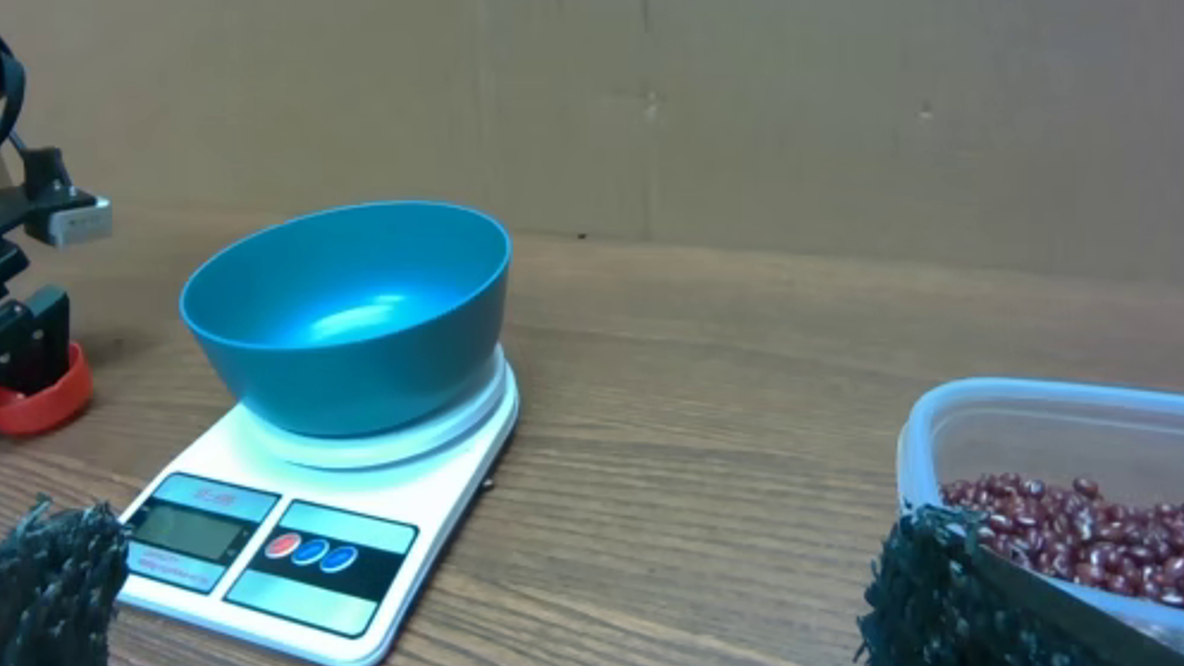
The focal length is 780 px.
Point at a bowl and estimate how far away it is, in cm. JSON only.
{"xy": [340, 309], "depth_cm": 47.0}
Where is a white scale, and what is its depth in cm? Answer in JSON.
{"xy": [292, 526], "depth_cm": 34.6}
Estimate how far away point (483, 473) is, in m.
0.378
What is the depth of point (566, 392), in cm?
46.1
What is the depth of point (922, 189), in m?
0.551
